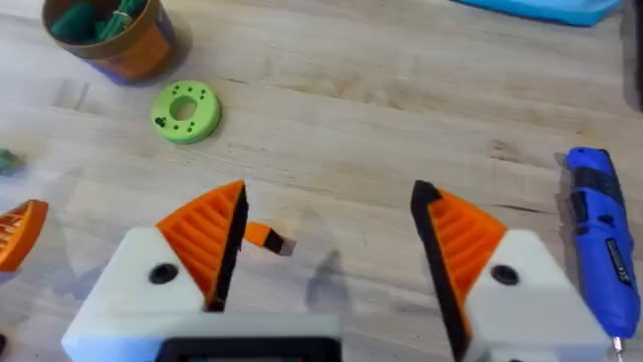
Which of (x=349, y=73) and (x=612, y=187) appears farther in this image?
(x=349, y=73)

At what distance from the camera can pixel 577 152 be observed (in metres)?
0.427

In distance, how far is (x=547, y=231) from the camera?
1.402 ft

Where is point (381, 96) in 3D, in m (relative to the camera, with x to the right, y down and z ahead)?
(0.075, -0.107, 0.497)

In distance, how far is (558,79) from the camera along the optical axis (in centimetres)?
48.9

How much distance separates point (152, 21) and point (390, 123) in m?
0.326

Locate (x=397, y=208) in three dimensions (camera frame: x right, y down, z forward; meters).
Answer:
(0.086, 0.040, 0.447)

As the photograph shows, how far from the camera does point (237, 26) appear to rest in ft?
1.803

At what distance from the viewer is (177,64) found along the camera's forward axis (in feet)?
1.750

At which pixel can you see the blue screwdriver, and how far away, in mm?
(603, 241), 382 mm

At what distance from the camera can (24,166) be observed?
49.5cm

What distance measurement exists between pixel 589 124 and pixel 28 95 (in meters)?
0.770

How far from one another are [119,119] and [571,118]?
603 millimetres

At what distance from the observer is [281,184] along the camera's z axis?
465 mm

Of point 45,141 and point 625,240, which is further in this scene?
point 45,141

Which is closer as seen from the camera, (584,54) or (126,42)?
(126,42)

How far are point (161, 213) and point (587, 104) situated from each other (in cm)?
56.3

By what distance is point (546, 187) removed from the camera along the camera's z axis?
0.444m
